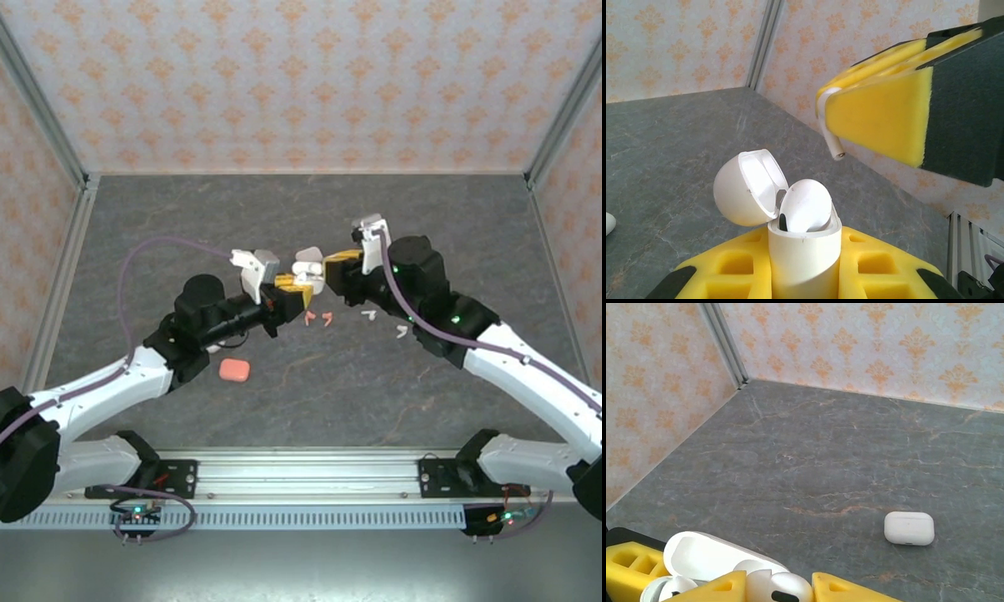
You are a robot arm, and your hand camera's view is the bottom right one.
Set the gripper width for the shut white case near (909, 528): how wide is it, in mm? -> 42 millimeters.
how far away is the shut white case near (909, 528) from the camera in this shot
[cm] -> 36.3 centimeters.
